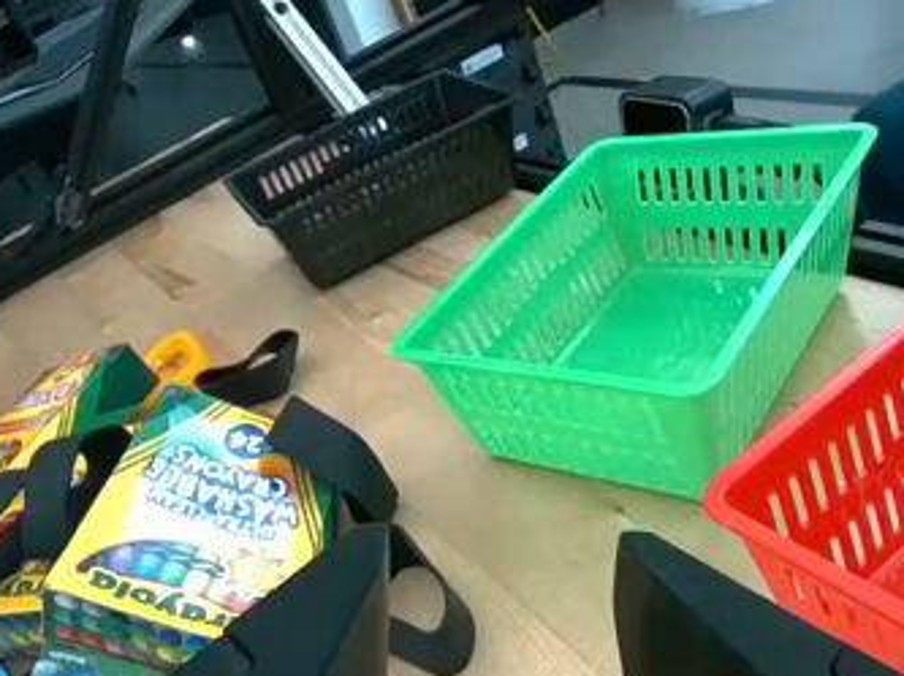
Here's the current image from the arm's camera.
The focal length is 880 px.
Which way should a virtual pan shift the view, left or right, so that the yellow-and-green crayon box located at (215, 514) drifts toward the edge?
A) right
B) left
A
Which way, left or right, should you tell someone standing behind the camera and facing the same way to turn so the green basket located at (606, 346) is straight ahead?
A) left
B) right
B
